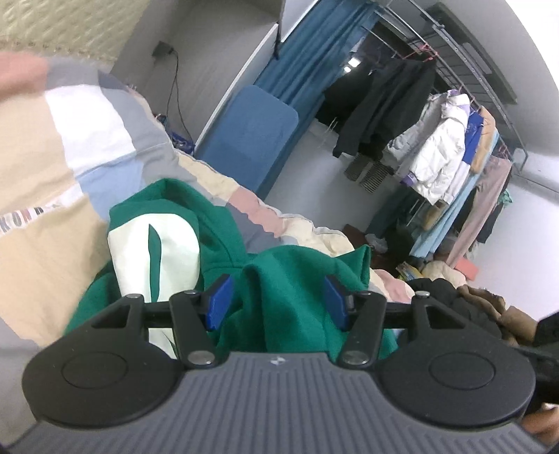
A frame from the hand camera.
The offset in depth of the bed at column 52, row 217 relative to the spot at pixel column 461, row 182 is -3.9 ft.
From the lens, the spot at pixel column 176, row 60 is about 4.4 ft away.
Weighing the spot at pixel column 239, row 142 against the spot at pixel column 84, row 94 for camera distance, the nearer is the spot at pixel column 84, row 94.
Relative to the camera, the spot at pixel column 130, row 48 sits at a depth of 3.2 ft.
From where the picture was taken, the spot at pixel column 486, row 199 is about 5.4 ft away.
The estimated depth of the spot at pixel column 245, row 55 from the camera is 4.4 ft.
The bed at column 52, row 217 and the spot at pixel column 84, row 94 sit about 1.0 ft from each other.
